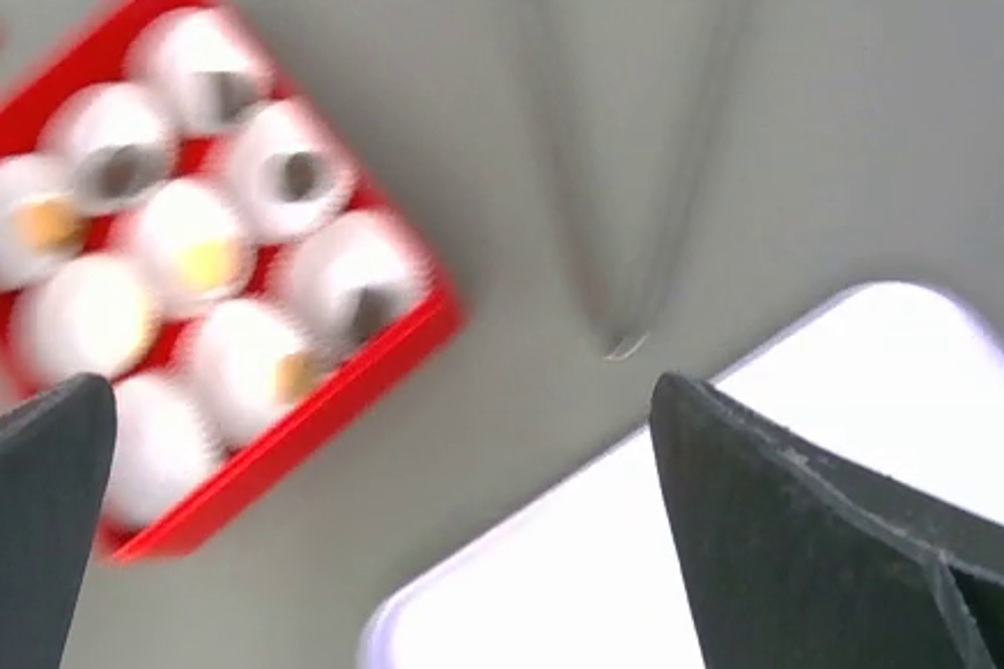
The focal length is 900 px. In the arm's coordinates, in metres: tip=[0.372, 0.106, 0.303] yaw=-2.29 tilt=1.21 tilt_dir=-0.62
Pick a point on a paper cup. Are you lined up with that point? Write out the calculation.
Paper cup: pixel (14, 221)
Spot straight below the gripper: (551, 507)
Gap right in the picture ≈ -0.293 m
Gap up in the picture ≈ 0.160 m
Picture right, in the arm's axes = (cos(yaw), sin(yaw)) = (cos(-2.29), sin(-2.29)) = (-0.659, -0.752)
Picture up, in the arm's axes = (-sin(yaw), cos(yaw)) = (0.752, -0.659)
Move = gap right × picture right + gap up × picture up = -0.293 × (-0.659, -0.752) + 0.160 × (0.752, -0.659) = (0.313, 0.115) m
Goal = tip + move = (0.372, 0.106) + (0.313, 0.115) = (0.685, 0.221) m
Distance to move = √(0.313² + 0.115²) = 0.333 m
Lined up (within 0.02 m)? 0.333 ≥ 0.02, so no
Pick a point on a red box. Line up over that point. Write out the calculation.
Red box: pixel (95, 60)
Spot straight below the gripper: (551, 507)
Gap right in the picture ≈ -0.237 m
Gap up in the picture ≈ 0.242 m
Picture right, in the arm's axes = (cos(yaw), sin(yaw)) = (cos(-2.29), sin(-2.29)) = (-0.659, -0.752)
Picture up, in the arm's axes = (-sin(yaw), cos(yaw)) = (0.752, -0.659)
Move = gap right × picture right + gap up × picture up = -0.237 × (-0.659, -0.752) + 0.242 × (0.752, -0.659) = (0.338, 0.019) m
Goal = tip + move = (0.372, 0.106) + (0.338, 0.019) = (0.710, 0.125) m
Distance to move = √(0.338² + 0.019²) = 0.339 m
Lined up to begin with (within 0.02 m)? 0.339 ≥ 0.02, so no
